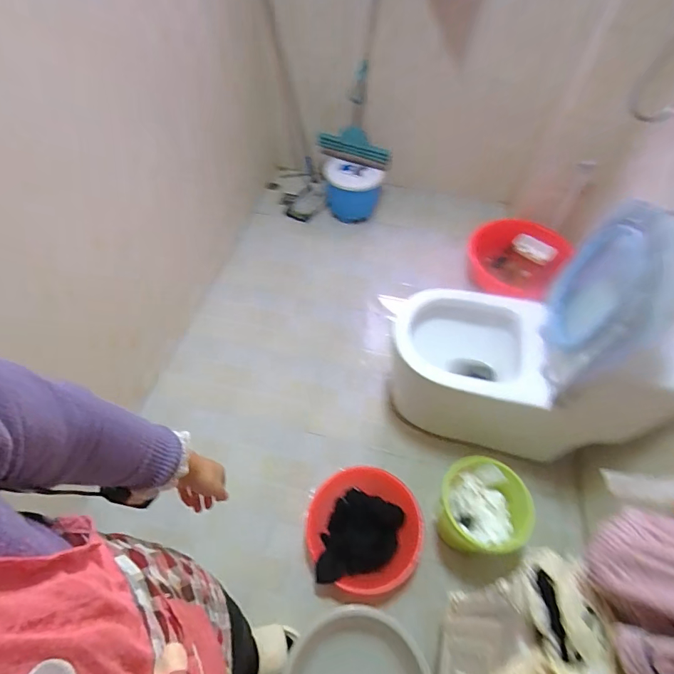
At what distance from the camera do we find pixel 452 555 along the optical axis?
1326mm

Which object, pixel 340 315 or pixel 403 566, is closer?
pixel 403 566

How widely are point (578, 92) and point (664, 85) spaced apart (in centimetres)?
51.1

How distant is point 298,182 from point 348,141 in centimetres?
49.5

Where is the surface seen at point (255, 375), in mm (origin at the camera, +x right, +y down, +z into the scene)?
(-336, 160, 1667)

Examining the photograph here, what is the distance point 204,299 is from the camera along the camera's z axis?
180.7cm

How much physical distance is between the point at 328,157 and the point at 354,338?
3.368 ft

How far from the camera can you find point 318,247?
209.3cm

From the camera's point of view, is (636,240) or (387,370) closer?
(636,240)

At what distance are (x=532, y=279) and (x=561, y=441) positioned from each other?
91.1 cm

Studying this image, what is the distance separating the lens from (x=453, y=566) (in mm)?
1308

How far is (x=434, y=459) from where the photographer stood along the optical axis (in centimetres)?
140.7

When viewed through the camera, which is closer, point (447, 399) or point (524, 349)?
point (524, 349)

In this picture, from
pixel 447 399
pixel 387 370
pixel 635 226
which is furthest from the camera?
pixel 387 370

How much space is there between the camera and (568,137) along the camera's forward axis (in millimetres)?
1725

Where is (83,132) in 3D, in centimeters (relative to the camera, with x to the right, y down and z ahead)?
(-72.0, -58.2, 115.1)

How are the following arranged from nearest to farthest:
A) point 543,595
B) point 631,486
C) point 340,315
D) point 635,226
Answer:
point 543,595 → point 631,486 → point 635,226 → point 340,315

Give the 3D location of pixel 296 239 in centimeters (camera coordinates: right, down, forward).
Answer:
(-21.1, -51.4, 212.6)

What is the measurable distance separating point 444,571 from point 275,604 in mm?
544

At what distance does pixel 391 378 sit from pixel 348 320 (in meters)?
0.368

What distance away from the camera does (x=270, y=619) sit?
1.171m

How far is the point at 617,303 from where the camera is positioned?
86.8cm

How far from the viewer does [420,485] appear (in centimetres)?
141.2
